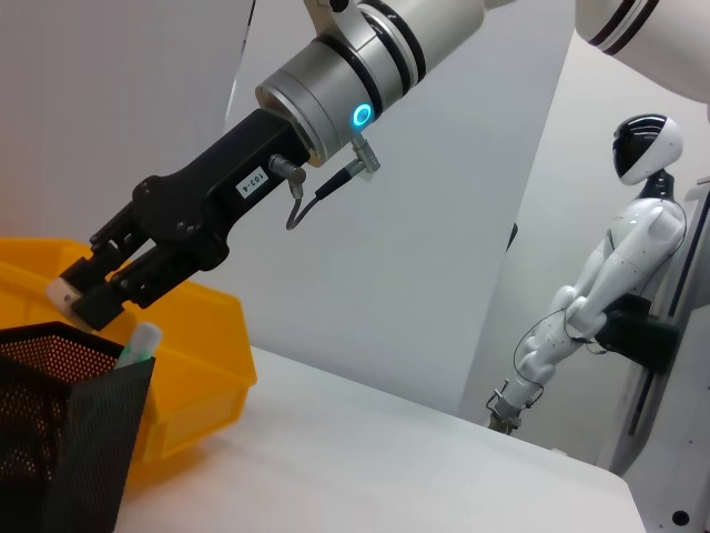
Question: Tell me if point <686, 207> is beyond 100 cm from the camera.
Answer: yes

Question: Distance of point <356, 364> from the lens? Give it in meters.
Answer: 0.882 m

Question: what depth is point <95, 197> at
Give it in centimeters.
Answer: 73.0 cm

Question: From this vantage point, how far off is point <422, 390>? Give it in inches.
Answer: 34.3 in

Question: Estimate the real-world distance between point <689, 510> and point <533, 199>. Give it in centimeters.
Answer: 112.3 cm

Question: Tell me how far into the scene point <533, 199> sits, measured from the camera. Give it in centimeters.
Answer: 245.6 cm

